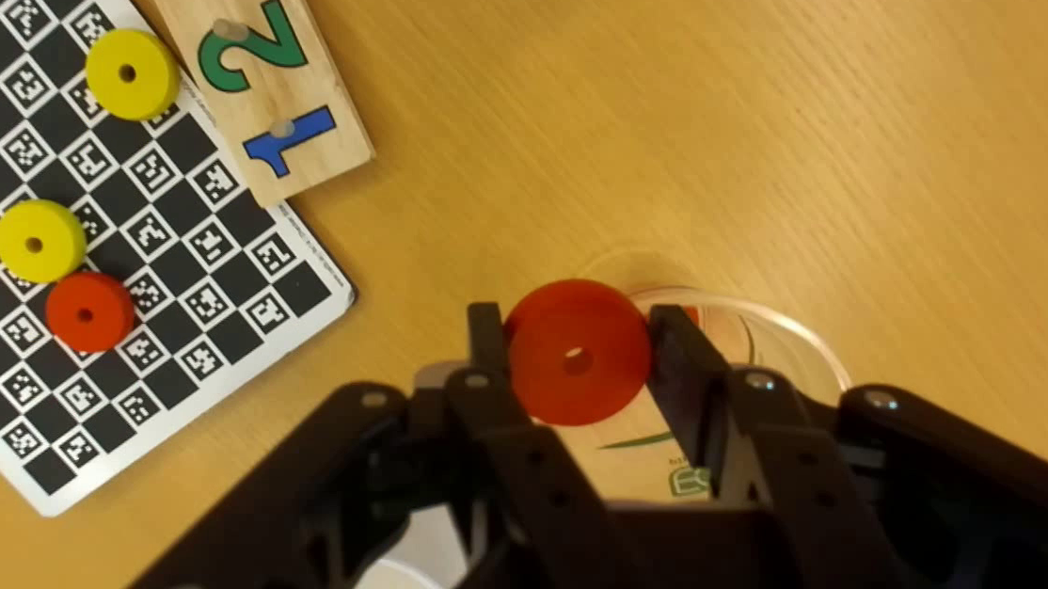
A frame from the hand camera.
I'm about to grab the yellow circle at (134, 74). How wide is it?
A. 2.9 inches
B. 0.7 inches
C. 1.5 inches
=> C.
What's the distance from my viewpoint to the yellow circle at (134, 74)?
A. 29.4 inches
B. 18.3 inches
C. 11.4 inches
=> C.
